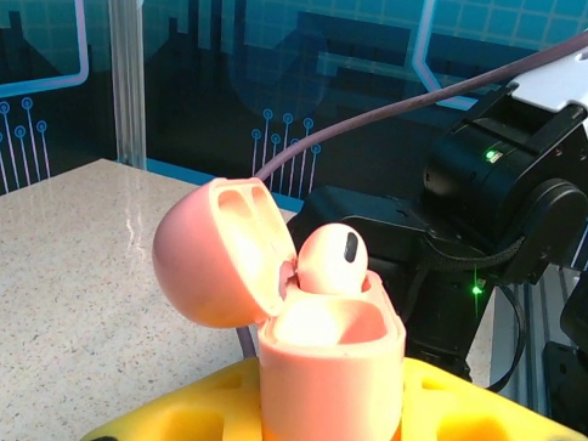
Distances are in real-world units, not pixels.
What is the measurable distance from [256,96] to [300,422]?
0.77 meters

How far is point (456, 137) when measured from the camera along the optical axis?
25.5cm

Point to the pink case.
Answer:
[332, 405]

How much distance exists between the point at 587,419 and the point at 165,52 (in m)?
0.79

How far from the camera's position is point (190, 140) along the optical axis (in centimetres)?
87.9

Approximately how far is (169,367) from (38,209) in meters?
0.38

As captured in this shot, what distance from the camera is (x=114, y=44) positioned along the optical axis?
827mm

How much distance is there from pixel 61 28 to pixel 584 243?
0.84 metres

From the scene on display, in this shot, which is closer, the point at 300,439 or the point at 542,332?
the point at 300,439

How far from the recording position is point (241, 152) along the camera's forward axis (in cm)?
84.4

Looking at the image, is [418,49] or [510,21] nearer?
[510,21]

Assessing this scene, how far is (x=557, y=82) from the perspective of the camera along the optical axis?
0.767 feet

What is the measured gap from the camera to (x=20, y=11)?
67.0 cm

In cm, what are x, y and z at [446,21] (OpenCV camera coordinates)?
(20.9, -27.3, 62.9)

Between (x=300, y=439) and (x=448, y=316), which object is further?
(x=448, y=316)

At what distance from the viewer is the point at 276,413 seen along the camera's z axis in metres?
0.06

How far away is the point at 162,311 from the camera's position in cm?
51.5

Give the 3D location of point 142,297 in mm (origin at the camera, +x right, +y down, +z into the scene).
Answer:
(-166, 84, 534)
